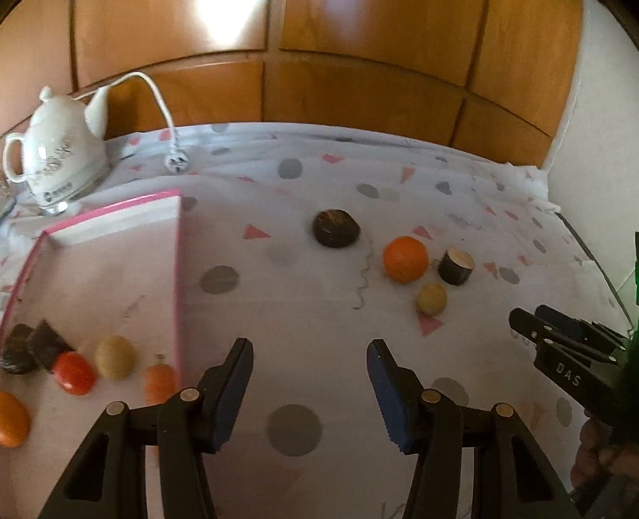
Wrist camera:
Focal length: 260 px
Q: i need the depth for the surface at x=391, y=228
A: 27.7 cm
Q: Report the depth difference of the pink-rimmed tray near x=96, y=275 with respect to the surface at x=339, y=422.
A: 4.2 cm
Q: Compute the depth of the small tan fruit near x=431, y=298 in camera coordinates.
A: 18.6 cm
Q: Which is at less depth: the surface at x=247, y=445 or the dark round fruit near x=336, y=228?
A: the surface at x=247, y=445
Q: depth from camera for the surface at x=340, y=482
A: 10.2 cm
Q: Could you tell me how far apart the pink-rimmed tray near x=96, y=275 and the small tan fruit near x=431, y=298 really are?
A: 28.4 cm
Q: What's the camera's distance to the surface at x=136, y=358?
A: 13.1 cm
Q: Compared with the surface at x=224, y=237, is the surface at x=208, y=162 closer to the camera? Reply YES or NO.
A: NO
